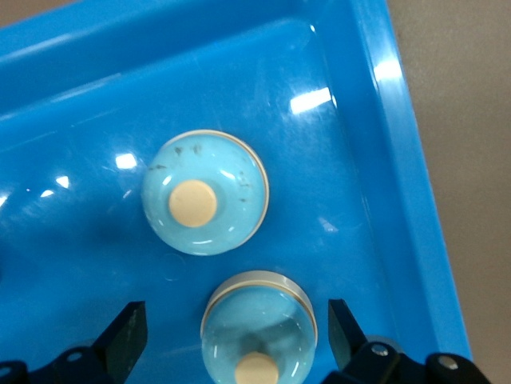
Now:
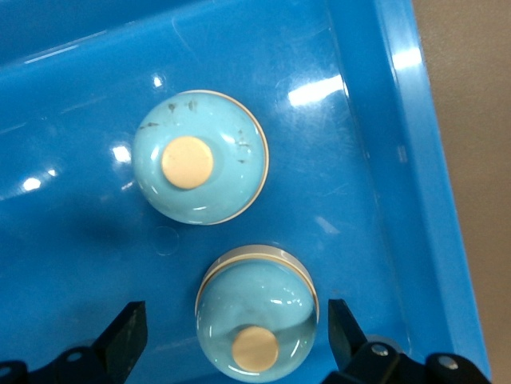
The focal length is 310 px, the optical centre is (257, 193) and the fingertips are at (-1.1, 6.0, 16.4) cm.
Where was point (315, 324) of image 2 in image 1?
[313, 346]
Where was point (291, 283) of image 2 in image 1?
[290, 309]
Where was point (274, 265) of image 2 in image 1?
[274, 291]
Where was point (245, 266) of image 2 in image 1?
[248, 292]
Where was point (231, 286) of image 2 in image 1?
[234, 313]
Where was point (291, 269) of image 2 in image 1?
[290, 295]
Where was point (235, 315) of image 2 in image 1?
[238, 340]
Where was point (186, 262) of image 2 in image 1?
[192, 285]
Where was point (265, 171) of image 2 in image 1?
[266, 203]
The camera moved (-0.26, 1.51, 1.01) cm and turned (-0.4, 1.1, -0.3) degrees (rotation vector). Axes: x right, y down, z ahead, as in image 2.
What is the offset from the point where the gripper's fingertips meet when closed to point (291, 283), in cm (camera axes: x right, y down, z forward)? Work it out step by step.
Match in image 1: (290, 309)
Lens distortion: small
Corrected for the turn = (290, 309) rotated by (0.4, -1.1, 0.3) degrees = (283, 306)
Disparity in y = 306 - 283 = 23 px
Pixels from centre = 306 - 193 = 113 px
Depth = (focal length × move down - pixels from centre × move ahead) / disparity = (310 × 1.51 - 113 × 1.01) / 23 = (468.1 - 114.13) / 23 = 353.97 / 23 = 15.4 cm
Right of the camera = (x - centre x) × depth / focal length = (291 - 257) × 15.4 / 310 = 1.7 cm
Down from the camera = (y - centre y) × depth / focal length = (283 - 193) × 15.4 / 310 = 4.5 cm
From the fingertips = (right, down, depth) - fingertips = (1.7, 4.5, 15.4) - (-1.1, 6.0, 16.4) = (2.8, -1.5, -1.0) cm
Would closing now pinch that exact spot? maybe
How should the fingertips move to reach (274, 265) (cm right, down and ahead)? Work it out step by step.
Match in image 1: (274, 291)
Lens distortion: small
Corrected for the turn = (274, 291) rotated by (0.4, -1.1, 0.3) degrees = (267, 289)
Disparity in y = 289 - 265 = 24 px
Pixels from centre = 289 - 193 = 96 px
Depth = (focal length × move down - pixels from centre × move ahead) / disparity = (310 × 1.51 - 96 × 1.01) / 24 = (468.1 - 96.96) / 24 = 371.14 / 24 = 15.5 cm
Right of the camera = (x - centre x) × depth / focal length = (274 - 257) × 15.5 / 310 = 0.8 cm
Down from the camera = (y - centre y) × depth / focal length = (265 - 193) × 15.5 / 310 = 3.6 cm
From the fingertips = (right, down, depth) - fingertips = (0.8, 3.6, 15.5) - (-1.1, 6.0, 16.4) = (1.9, -2.4, -0.9) cm
Would closing now pinch that exact spot? no
